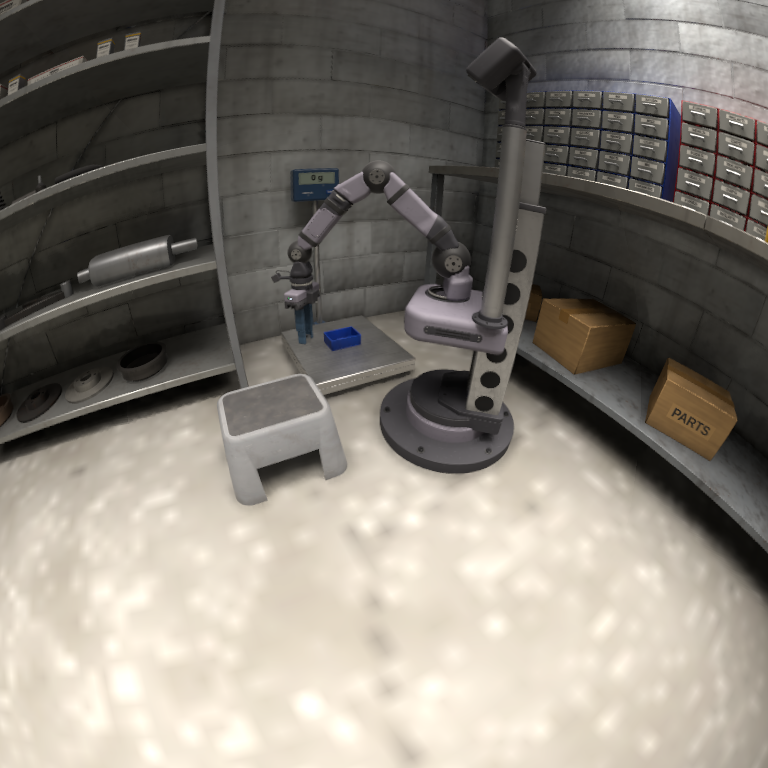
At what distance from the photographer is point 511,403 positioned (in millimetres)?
1259

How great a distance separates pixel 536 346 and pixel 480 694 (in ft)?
4.00

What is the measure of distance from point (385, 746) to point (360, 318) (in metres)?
1.70

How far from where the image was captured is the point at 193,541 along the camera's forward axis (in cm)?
70.4

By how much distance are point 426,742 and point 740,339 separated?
1643mm

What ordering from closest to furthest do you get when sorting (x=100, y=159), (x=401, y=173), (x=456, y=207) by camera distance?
(x=100, y=159), (x=401, y=173), (x=456, y=207)

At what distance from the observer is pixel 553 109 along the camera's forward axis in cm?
95.8

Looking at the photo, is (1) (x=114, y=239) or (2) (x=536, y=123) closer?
(1) (x=114, y=239)

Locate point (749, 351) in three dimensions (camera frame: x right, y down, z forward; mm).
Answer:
(1452, -129, 705)

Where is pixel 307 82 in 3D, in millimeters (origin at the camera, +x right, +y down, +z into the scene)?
(-351, -1383, 1021)

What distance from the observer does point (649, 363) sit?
1.17m

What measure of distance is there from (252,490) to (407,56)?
2.09 m

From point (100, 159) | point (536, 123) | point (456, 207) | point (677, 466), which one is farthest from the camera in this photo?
point (456, 207)

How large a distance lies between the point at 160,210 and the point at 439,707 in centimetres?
187.6

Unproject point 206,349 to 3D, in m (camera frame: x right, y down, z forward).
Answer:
(-0.754, -0.147, 1.248)

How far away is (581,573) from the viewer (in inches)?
25.66

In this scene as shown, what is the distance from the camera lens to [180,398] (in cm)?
120.4

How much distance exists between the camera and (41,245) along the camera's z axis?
0.77 meters

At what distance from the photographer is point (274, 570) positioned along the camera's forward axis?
67.5cm

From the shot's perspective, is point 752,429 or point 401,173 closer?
point 752,429

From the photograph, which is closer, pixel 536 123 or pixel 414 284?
pixel 536 123

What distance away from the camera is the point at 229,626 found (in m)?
0.54

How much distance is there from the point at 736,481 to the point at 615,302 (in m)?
0.98
